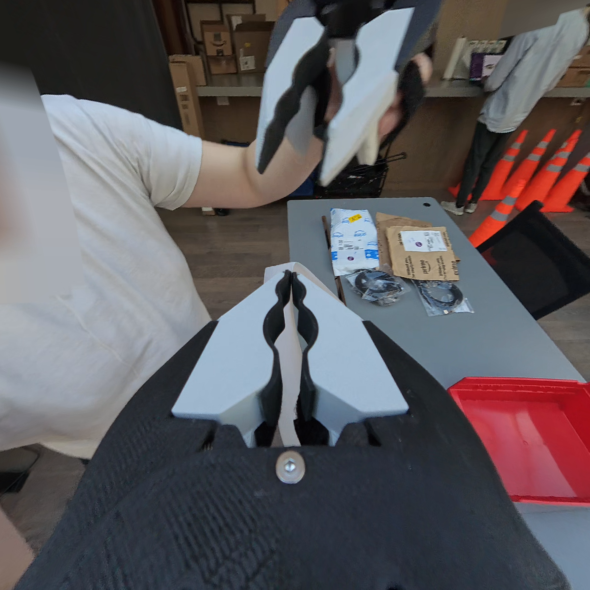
**Question:** What's the distance to the spot at (x=80, y=353) from the camera position (cm)?
**Answer:** Approximately 29.5 cm.

**Question:** The spot at (x=588, y=124) and the spot at (x=126, y=253): which of them is farther from the lens?
**Answer:** The spot at (x=588, y=124).

**Question:** depth from camera for the spot at (x=122, y=196)
Answer in cm.
**Answer:** Approximately 34.8 cm.

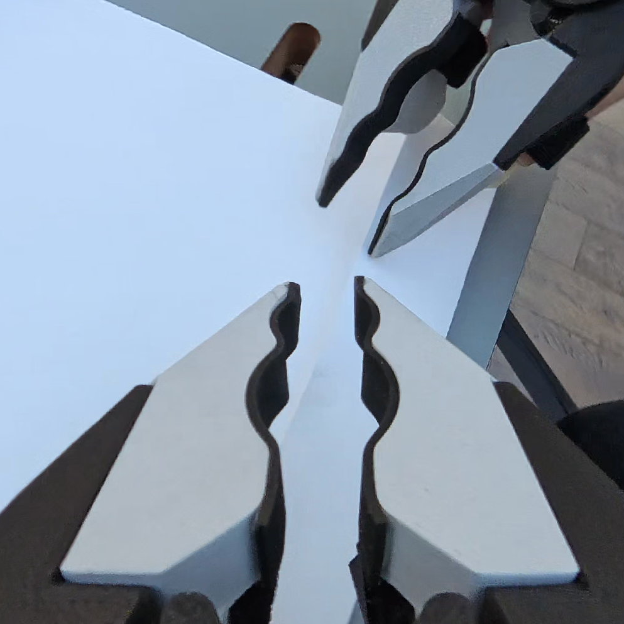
**Question:** What's the distance to the spot at (x=67, y=224) from the camera position (cm)?
**Answer:** Approximately 24.7 cm.

**Question:** The spot at (x=499, y=115) and the spot at (x=242, y=499): which of them is farther from the lens?
**Answer:** The spot at (x=499, y=115).

**Question:** depth from camera for the spot at (x=341, y=347)
Answer in cm.
**Answer:** Approximately 24.3 cm.

